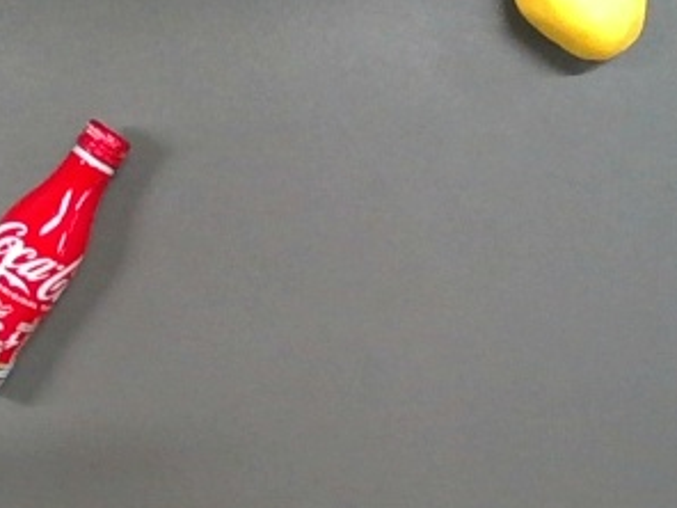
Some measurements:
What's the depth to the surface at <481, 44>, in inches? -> Somewhere near 22 inches.
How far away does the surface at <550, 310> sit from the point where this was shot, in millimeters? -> Maybe 580 millimeters.
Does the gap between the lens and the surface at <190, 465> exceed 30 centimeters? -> Yes.
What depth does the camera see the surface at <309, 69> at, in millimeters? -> Looks like 551 millimeters.
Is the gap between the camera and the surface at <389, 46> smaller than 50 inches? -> Yes.
